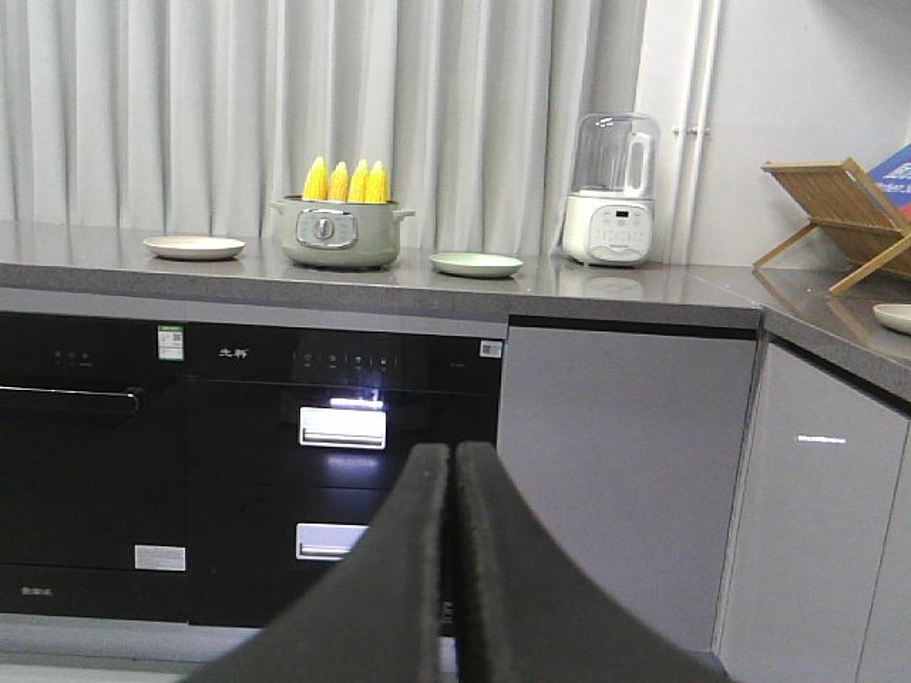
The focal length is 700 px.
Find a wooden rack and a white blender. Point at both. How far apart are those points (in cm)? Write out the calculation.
Wooden rack: pixel (840, 208), depth ≈ 159.3 cm
White blender: pixel (612, 192), depth ≈ 170.4 cm
Difference across the image ≈ 48.5 cm
Depth difference = 170.4 - 159.3 = 11.1 cm
Distance = sqrt(difference across the image^2 + depth difference^2) = sqrt(48.5^2 + 11.1^2) = 49.8 cm
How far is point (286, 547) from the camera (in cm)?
140.3
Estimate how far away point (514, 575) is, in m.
0.08
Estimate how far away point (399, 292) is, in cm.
127.4
